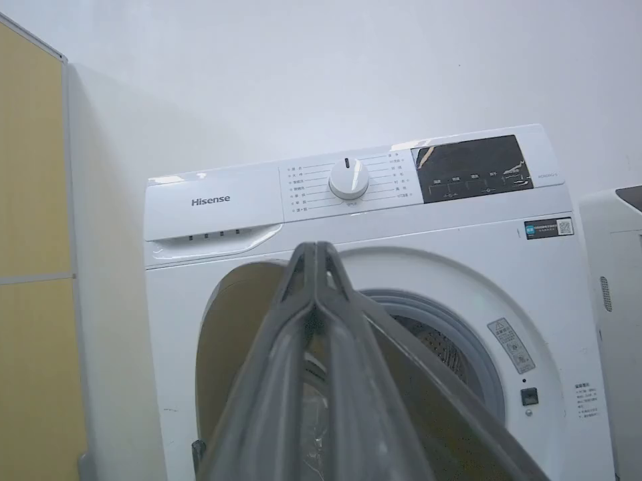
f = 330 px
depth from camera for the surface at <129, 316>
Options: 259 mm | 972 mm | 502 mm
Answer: 972 mm
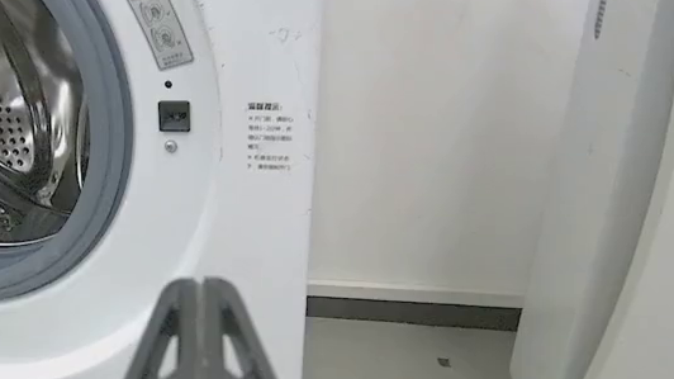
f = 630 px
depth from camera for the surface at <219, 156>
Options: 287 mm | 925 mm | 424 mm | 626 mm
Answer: 424 mm
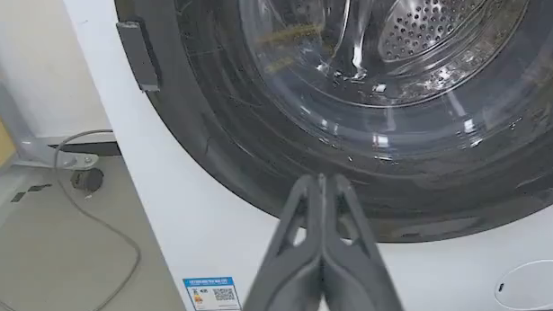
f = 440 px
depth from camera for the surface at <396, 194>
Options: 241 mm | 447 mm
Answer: 447 mm
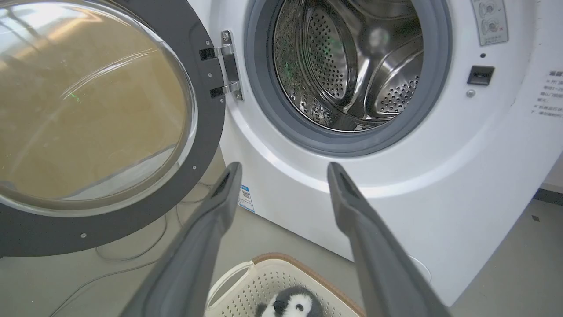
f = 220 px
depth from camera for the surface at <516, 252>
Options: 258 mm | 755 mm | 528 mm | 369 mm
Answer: 528 mm
